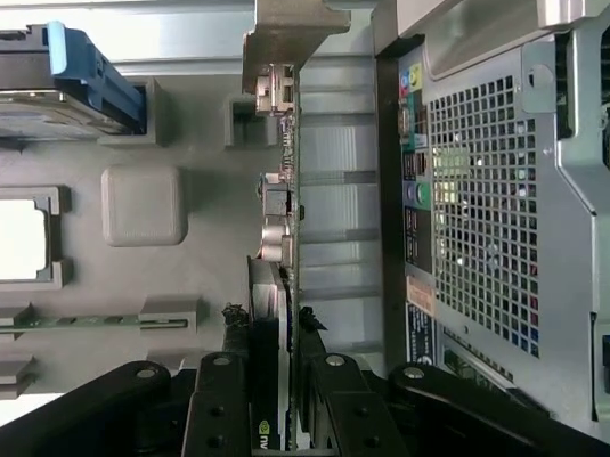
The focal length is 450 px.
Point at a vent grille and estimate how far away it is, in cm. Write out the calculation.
Location: (485, 171)
Endpoints: (482, 84), (487, 329)
Span in the image = √((487 − 482)² + (329 − 84)²) = 245 px
Real span ≈ 11.0 cm
Depth = focal length × real span ÷ span in the image = 450 × 11.0 ÷ 245 = 20.2 cm
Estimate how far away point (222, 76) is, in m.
0.294
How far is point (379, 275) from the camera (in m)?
0.308
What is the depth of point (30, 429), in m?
0.079
